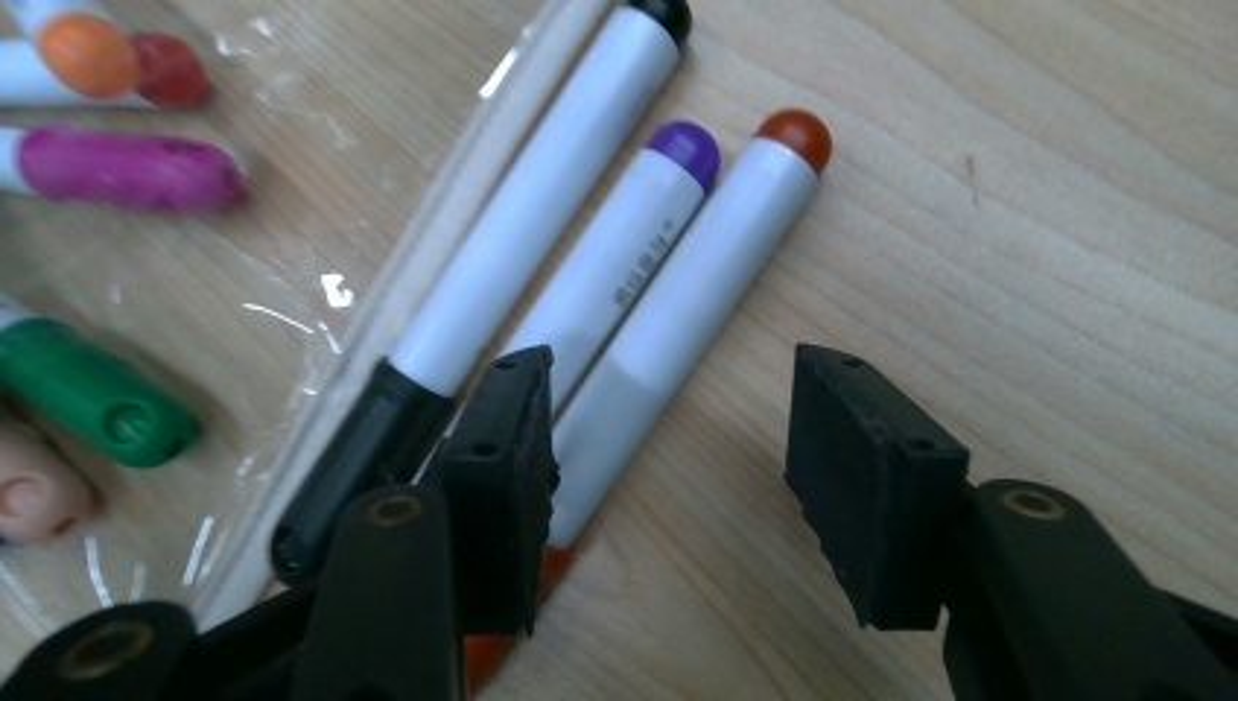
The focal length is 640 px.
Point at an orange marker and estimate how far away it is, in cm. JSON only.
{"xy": [684, 313], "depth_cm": 11.2}
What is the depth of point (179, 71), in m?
0.140
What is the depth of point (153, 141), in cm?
13.2
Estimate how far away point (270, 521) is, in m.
0.131
